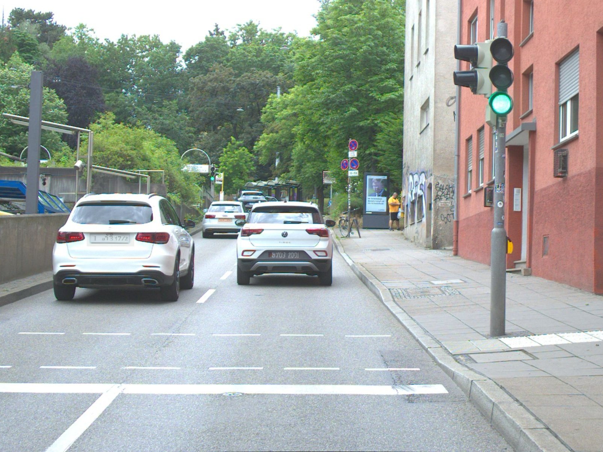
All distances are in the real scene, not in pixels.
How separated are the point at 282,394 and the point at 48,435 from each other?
2382 millimetres

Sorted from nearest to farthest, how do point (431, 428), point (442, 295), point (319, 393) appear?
1. point (431, 428)
2. point (319, 393)
3. point (442, 295)

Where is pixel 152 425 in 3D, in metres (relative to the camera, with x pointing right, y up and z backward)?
(-1.01, -1.35, -8.82)

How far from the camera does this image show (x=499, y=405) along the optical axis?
8886 mm

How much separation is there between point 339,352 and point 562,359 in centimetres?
248

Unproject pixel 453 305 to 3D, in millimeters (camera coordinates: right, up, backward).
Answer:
(2120, -1099, -17927)

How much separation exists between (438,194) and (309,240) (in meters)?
17.0

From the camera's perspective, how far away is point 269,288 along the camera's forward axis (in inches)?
886

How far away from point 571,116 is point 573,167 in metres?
1.33

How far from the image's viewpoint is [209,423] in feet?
29.1

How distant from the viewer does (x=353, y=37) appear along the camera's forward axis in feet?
200

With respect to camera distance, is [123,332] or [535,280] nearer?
[123,332]

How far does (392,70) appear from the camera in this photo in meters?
60.1

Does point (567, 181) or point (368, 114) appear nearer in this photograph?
point (567, 181)

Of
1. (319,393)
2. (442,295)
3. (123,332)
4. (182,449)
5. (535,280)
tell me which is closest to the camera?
(182,449)

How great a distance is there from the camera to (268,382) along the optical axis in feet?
36.3

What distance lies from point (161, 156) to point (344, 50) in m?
14.0

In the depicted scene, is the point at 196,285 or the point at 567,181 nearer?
the point at 567,181

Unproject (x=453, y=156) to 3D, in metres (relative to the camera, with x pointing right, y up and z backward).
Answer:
(4.48, 2.02, -37.96)

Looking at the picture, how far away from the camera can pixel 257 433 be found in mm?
8484

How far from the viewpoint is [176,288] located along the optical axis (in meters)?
18.8

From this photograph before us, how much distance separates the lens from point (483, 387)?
969 centimetres

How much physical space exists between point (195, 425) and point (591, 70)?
1211 centimetres
